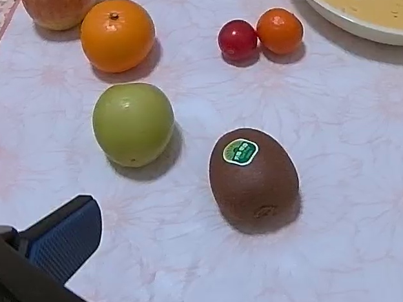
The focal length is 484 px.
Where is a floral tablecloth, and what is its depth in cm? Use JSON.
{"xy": [376, 129], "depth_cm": 34.7}
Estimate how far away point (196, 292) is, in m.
0.268
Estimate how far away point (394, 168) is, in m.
0.326
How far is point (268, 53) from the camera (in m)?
0.393
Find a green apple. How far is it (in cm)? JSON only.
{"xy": [134, 124], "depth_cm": 29.4}
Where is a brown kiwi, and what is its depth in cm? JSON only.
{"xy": [254, 179], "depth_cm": 27.7}
